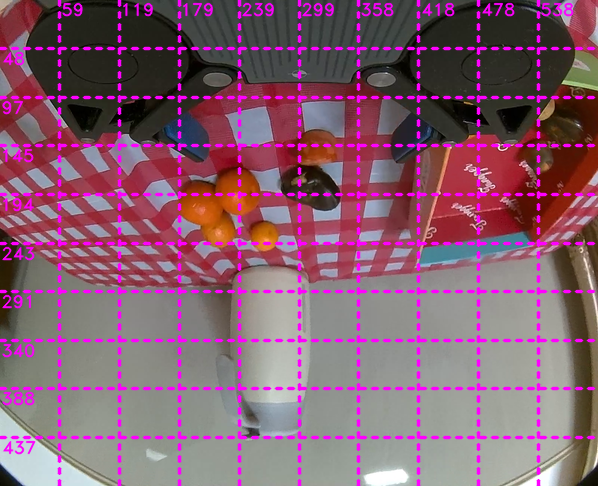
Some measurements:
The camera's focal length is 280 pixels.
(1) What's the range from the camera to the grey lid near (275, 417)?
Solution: 329 millimeters
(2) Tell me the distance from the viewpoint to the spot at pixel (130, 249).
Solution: 376 millimeters
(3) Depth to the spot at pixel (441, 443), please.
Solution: 361 millimeters
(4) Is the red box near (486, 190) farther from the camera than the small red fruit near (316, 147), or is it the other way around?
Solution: the red box
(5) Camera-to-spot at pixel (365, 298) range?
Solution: 520 millimeters
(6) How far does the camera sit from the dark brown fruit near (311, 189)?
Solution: 224 millimeters
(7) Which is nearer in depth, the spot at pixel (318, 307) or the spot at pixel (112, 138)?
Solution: the spot at pixel (112, 138)
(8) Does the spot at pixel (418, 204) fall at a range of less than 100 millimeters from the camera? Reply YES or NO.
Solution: NO
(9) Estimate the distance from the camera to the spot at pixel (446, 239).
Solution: 295 millimeters
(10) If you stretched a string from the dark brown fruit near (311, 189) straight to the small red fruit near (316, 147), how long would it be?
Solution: 41 millimeters
